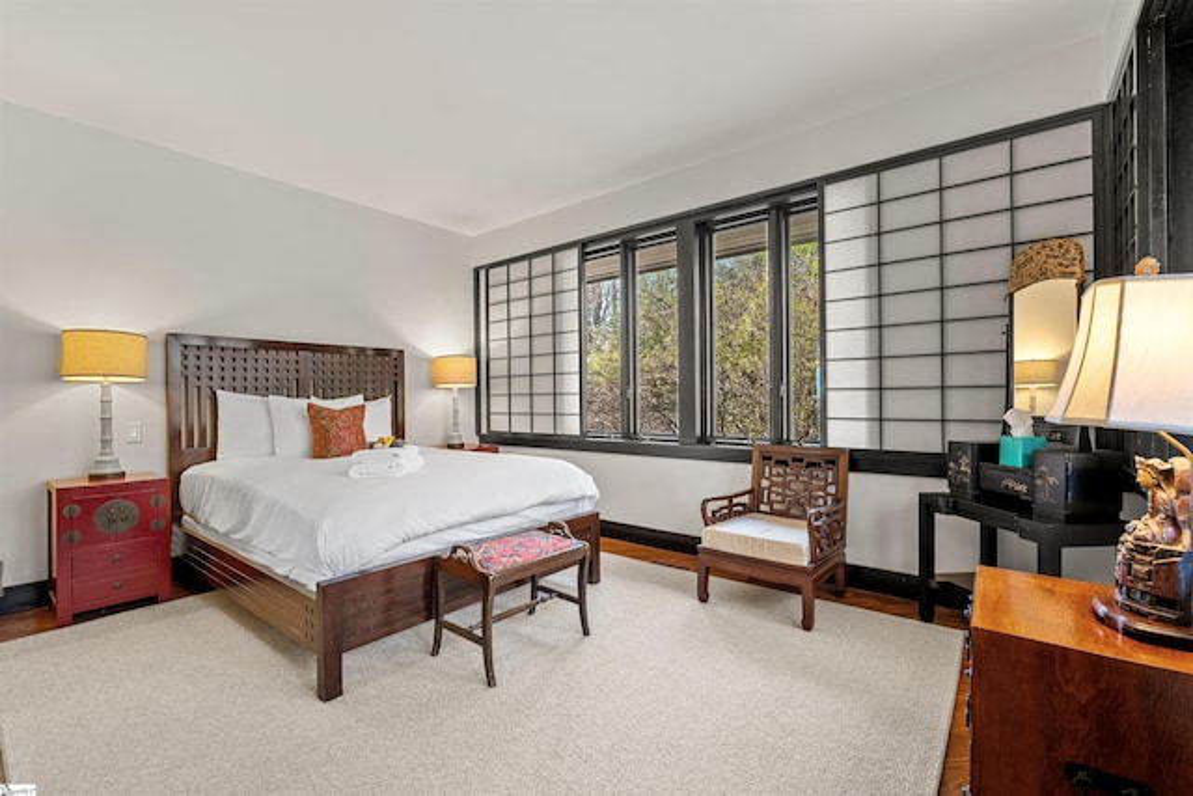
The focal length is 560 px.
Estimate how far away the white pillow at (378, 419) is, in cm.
439.1
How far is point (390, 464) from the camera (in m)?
2.86
